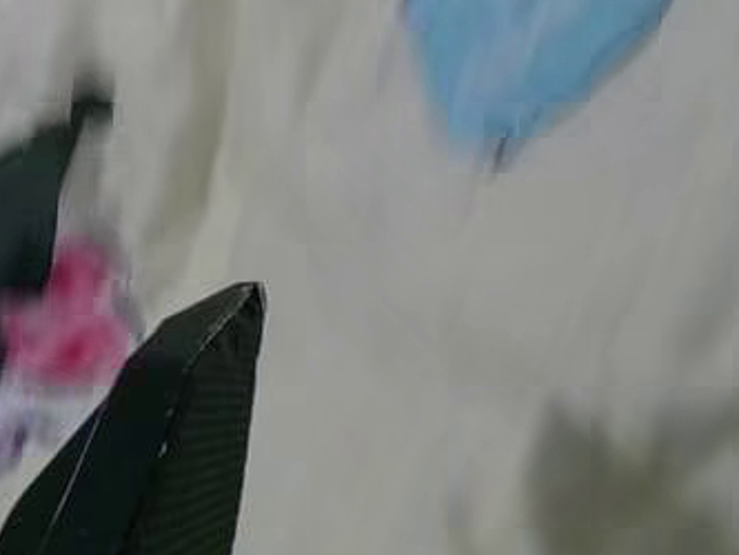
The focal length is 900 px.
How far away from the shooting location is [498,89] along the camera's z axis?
258 millimetres

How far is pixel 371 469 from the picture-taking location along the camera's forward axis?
0.22 metres

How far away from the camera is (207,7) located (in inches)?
16.27

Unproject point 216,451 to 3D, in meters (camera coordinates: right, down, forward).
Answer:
(-0.015, 0.017, 0.094)

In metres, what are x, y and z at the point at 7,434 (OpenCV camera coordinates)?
(-0.134, 0.057, 0.354)

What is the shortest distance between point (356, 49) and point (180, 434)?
281 mm

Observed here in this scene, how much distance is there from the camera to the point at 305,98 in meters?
0.35

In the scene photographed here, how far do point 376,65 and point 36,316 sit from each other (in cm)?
16.6

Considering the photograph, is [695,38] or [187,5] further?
[187,5]

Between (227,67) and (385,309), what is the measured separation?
0.20 m

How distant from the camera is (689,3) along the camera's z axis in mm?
230

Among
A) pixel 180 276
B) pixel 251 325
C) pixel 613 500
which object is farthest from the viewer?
pixel 180 276

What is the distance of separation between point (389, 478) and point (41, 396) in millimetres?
189

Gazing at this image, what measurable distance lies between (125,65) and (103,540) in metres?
0.36

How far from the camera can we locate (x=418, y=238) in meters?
0.26

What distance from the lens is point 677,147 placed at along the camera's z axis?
0.685 feet

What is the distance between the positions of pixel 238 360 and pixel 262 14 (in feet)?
1.12

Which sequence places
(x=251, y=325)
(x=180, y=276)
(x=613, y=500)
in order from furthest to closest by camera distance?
(x=180, y=276) → (x=613, y=500) → (x=251, y=325)

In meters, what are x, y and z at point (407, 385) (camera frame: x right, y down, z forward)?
(0.009, 0.026, 0.227)

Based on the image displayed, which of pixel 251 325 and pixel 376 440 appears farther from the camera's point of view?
pixel 376 440

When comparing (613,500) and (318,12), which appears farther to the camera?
(318,12)

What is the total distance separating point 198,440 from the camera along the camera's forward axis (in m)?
0.09

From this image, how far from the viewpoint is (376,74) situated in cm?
32.2
